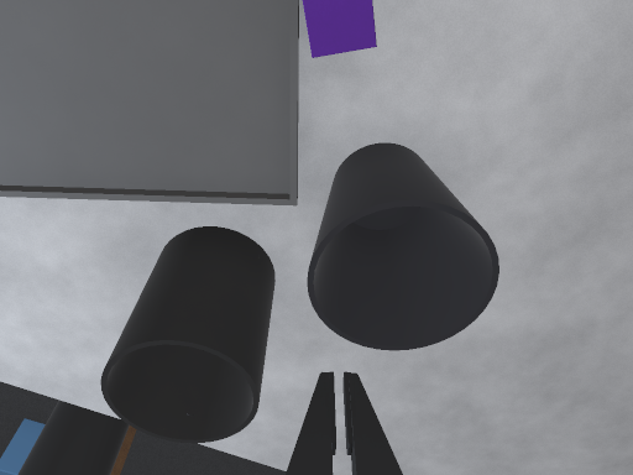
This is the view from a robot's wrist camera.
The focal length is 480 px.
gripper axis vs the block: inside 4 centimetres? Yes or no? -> No.
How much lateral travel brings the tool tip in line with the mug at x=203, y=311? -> Left by 6.6 centimetres.
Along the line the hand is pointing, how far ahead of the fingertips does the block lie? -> 13.2 centimetres.
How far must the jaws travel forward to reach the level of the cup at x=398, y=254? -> 13.7 centimetres.
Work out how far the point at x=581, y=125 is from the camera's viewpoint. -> 27.5 centimetres.
